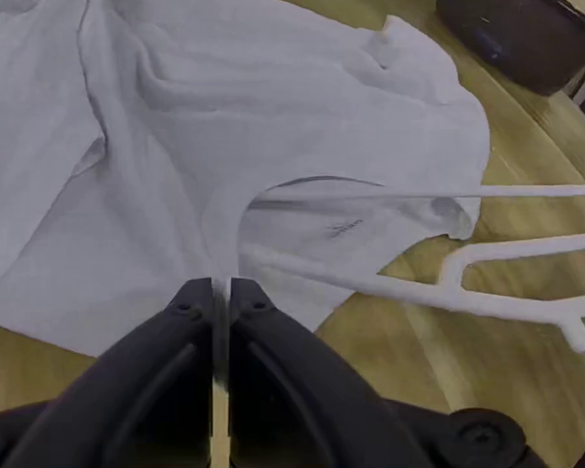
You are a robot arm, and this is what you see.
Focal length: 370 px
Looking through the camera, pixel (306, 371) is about three inches away.
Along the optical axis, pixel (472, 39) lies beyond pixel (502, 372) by twelve inches.
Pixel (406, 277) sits nine inches from the camera.
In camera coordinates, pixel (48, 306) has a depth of six inches.
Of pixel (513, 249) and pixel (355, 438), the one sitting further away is pixel (513, 249).
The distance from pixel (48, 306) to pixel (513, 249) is thirteen inches.
